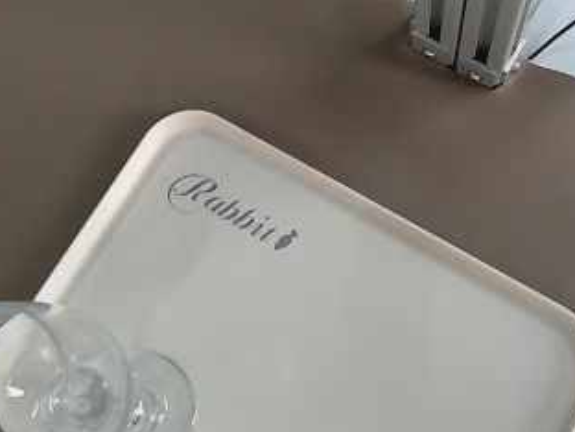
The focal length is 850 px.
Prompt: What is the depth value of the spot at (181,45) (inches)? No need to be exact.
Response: 22

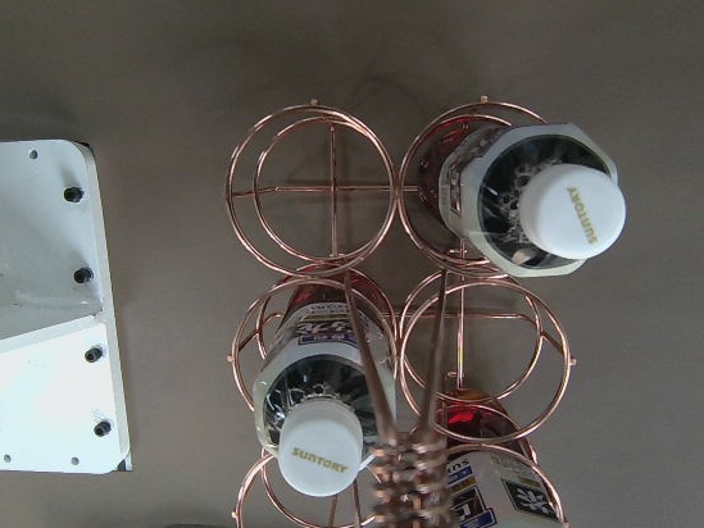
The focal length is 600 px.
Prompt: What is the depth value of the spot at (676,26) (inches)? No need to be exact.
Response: 14

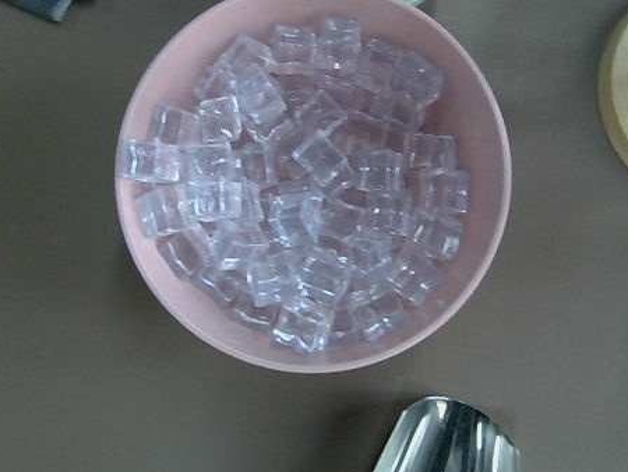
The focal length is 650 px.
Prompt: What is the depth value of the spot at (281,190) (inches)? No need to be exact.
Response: 15

